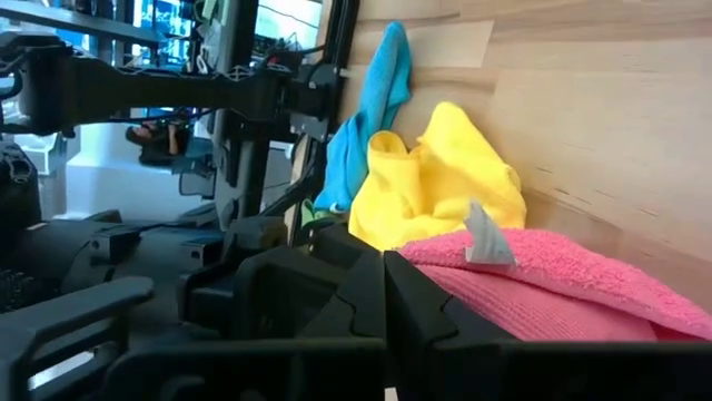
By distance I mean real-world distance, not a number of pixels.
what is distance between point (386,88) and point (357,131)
~6.8 cm
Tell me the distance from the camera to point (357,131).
46.1 cm.
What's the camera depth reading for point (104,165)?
Somewhere near 311.8 cm.
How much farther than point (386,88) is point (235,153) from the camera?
by 49.4 cm
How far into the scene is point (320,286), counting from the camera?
11.8 cm, roughly.
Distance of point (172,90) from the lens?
Close to 45.3 cm.
